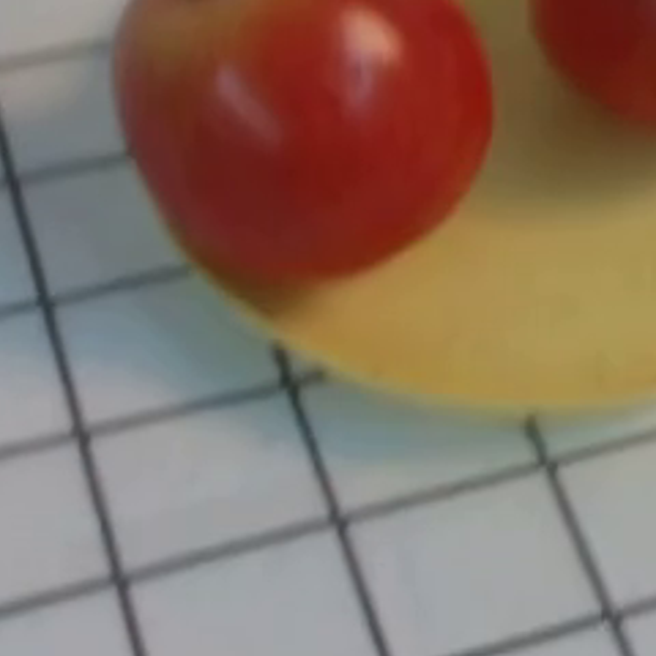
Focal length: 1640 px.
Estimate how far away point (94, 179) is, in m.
0.403
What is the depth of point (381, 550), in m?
0.351
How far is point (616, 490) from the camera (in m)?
0.358
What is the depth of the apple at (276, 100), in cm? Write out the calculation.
True size: about 7.6 cm
Edge pixels: (141, 168), (464, 7)
Size in the image = sqrt((464 - 141)^2 + (168 - 7)^2) = 361 px
Depth = focal length * true size / size in the image = 1640 * 7.6 / 361 = 34.5 cm
